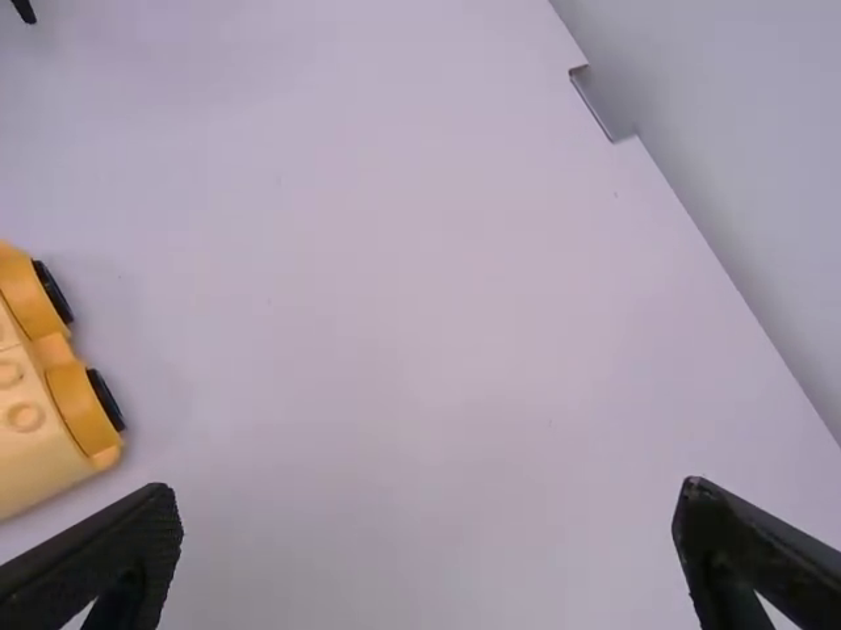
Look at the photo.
**How much approach distance remains between the fingertips and the studded yellow block at (59,439)?**
approx. 65 millimetres

**How much approach distance remains between the fingertips and the black wheel at (50,288)?**
approx. 110 millimetres

**Tell me whether the black wheel at (50,288) is left or right of the end effector.**
left

